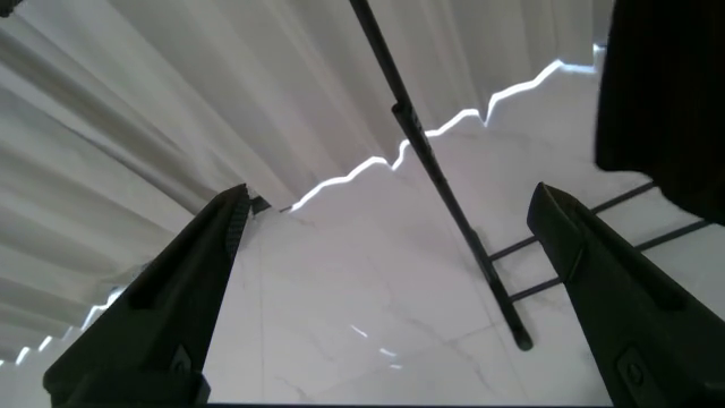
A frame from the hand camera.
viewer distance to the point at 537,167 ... 1.26 m
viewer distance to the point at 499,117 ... 1.45 m
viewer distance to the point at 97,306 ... 1.96 m
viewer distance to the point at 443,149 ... 1.49 m
